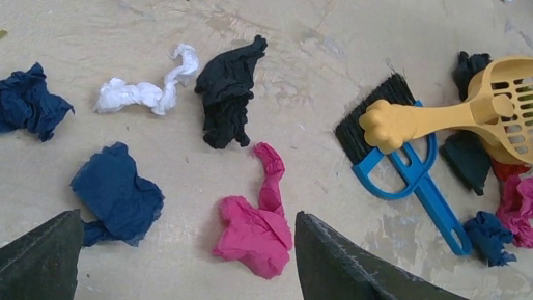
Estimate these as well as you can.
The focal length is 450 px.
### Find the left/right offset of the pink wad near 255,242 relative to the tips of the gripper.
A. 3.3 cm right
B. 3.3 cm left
A.

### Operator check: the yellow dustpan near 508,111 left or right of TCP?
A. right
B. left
A.

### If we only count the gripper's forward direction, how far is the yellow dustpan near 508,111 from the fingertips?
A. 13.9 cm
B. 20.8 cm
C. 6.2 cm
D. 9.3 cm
B.

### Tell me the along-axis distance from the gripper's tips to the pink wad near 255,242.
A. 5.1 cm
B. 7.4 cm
A.

